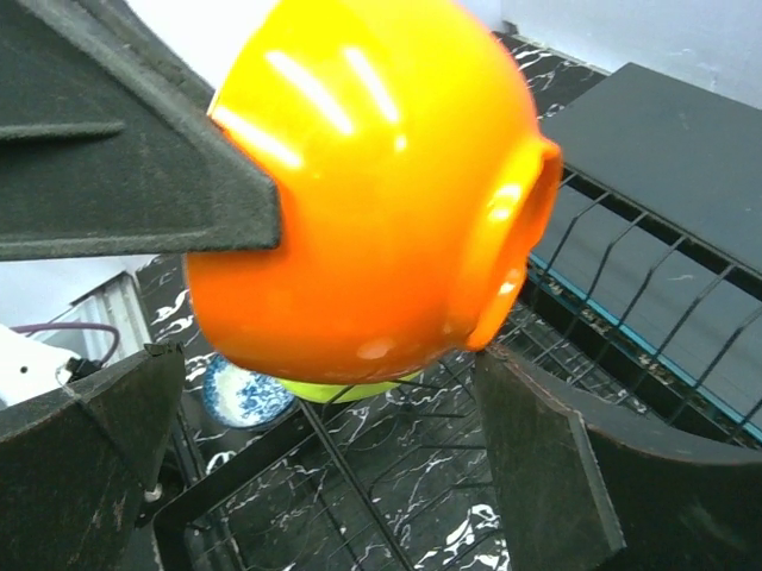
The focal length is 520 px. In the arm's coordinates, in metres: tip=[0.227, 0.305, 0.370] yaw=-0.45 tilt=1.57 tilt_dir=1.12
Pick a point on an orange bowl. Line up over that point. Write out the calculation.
Orange bowl: pixel (374, 104)
Where the gripper would land: (324, 351)
Gap right in the picture ≈ 0.035 m
Gap up in the picture ≈ 0.005 m
Picture right, in the arm's axes = (cos(yaw), sin(yaw)) = (cos(-0.45), sin(-0.45)) = (0.900, -0.435)
Picture up, in the arm's axes = (-sin(yaw), cos(yaw)) = (0.435, 0.900)
Move = gap right × picture right + gap up × picture up = 0.035 × (0.900, -0.435) + 0.005 × (0.435, 0.900) = (0.034, -0.011) m
Target = tip + move = (0.227, 0.305) + (0.034, -0.011) = (0.261, 0.294) m
Distance to move = √(0.034² + (-0.011)²) = 0.036 m
Lined up before the move (within 0.02 m)? 0.036 ≥ 0.02, so no
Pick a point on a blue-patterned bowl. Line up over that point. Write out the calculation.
Blue-patterned bowl: pixel (248, 399)
Where the gripper would land: (324, 351)
Gap right in the picture ≈ -0.219 m
Gap up in the picture ≈ 0.189 m (as if seen from straight overhead; perspective puts the point's pixel below the landing spot)
Picture right, in the arm's axes = (cos(yaw), sin(yaw)) = (cos(-0.45), sin(-0.45)) = (0.900, -0.435)
Picture up, in the arm's axes = (-sin(yaw), cos(yaw)) = (0.435, 0.900)
Move = gap right × picture right + gap up × picture up = -0.219 × (0.900, -0.435) + 0.189 × (0.435, 0.900) = (-0.115, 0.265) m
Target = tip + move = (0.227, 0.305) + (-0.115, 0.265) = (0.112, 0.570) m
Distance to move = √((-0.115)² + 0.265²) = 0.289 m
Lined up before the move (within 0.02 m)? 0.289 ≥ 0.02, so no
